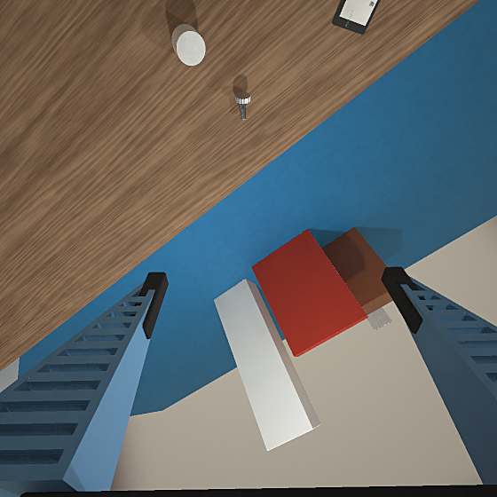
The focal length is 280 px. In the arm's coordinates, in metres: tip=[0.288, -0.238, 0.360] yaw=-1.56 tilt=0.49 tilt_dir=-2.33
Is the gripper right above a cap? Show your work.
Cap: pixel (188, 44)
Going straight down, the gripper lands at: (151, 41)
Offset right in the picture ~ 0.031 m
Offset up in the picture ~ -0.001 m
Picture right, in the arm's axes = (cos(yaw), sin(yaw)) = (cos(-1.56), sin(-1.56)) = (0.011, -1.000)
Picture up, in the arm's axes = (-sin(yaw), cos(yaw)) = (1.000, 0.011)
Move = offset right * picture right + offset up * picture up = 0.031 * (0.011, -1.000) + (-0.001) * (1.000, 0.011) = (-0.001, -0.031) m
New position = tip + move = (0.288, -0.238) + (-0.001, -0.031) = (0.287, -0.269) m
Length of the move = sqrt((-0.001)**2 + (-0.031)**2) = 0.031 m
Lined up (within 0.02 m)? 0.031 >= 0.02, so no
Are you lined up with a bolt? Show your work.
Bolt: pixel (242, 100)
Going straight down, the gripper lands at: (151, 41)
Offset right in the picture ~ 0.086 m
Offset up in the picture ~ -0.067 m
Picture right, in the arm's axes = (cos(yaw), sin(yaw)) = (cos(-1.56), sin(-1.56)) = (0.011, -1.000)
Picture up, in the arm's axes = (-sin(yaw), cos(yaw)) = (1.000, 0.011)
Move = offset right * picture right + offset up * picture up = 0.086 * (0.011, -1.000) + (-0.067) * (1.000, 0.011) = (-0.066, -0.087) m
New position = tip + move = (0.288, -0.238) + (-0.066, -0.087) = (0.222, -0.325) m
Length of the move = sqrt((-0.066)**2 + (-0.087)**2) = 0.109 m
Lined up (within 0.02 m)? 0.109 >= 0.02, so no
